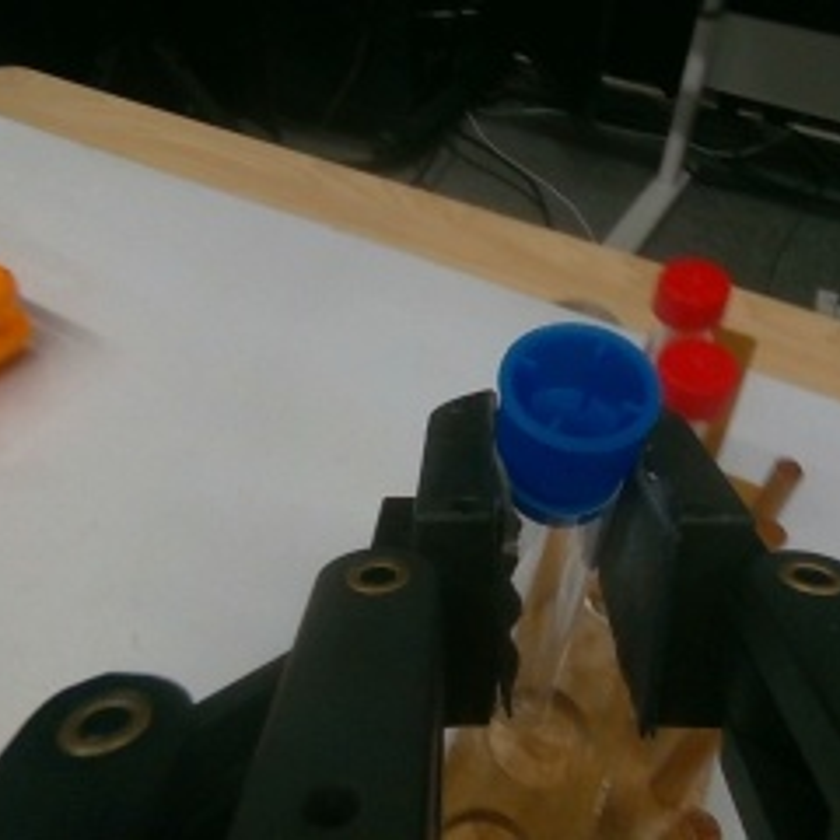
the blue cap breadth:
1.7 centimeters.
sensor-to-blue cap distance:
9.0 centimeters.
